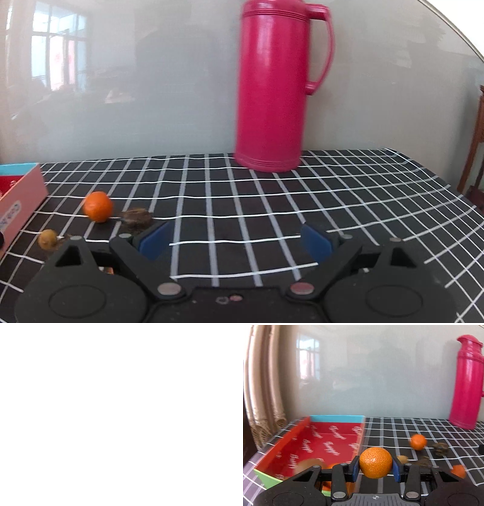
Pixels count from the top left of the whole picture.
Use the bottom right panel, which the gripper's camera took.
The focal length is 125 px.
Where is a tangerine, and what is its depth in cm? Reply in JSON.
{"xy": [375, 464], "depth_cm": 11.3}
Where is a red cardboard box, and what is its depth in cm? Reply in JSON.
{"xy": [336, 434], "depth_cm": 34.8}
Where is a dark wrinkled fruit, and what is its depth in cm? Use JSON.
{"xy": [439, 448], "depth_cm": 26.0}
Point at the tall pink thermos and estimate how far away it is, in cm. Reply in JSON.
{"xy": [469, 384], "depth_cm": 34.5}
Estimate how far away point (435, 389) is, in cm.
46.6
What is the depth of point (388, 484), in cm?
20.0
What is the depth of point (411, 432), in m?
0.38
